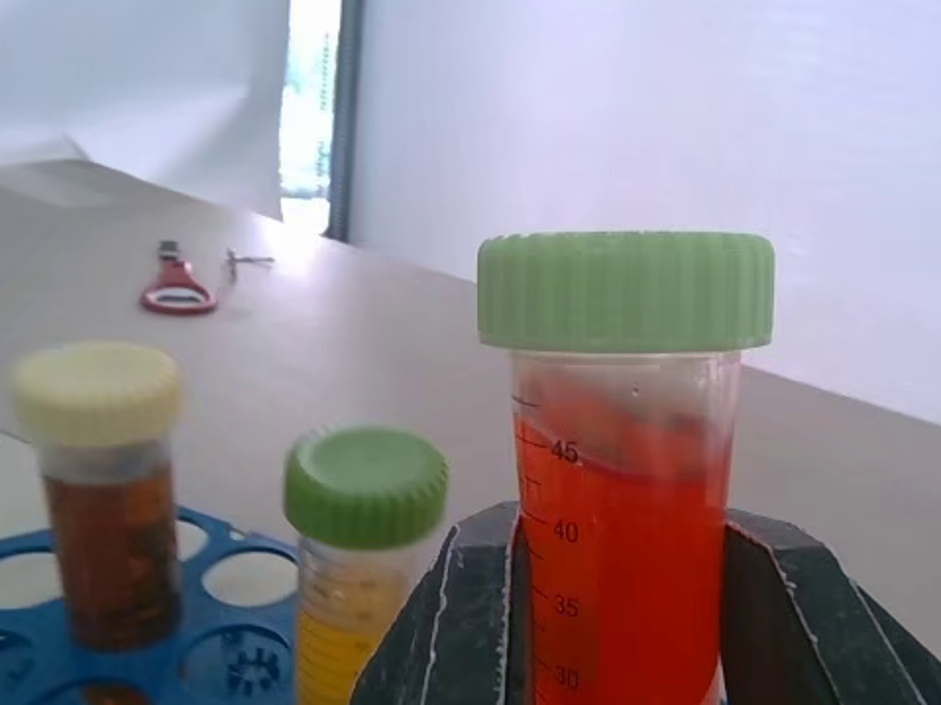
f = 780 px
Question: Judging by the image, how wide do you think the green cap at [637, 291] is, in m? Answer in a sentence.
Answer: My estimate is 0.011 metres.

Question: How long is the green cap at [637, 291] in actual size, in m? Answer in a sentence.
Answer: It's about 0.031 metres long.

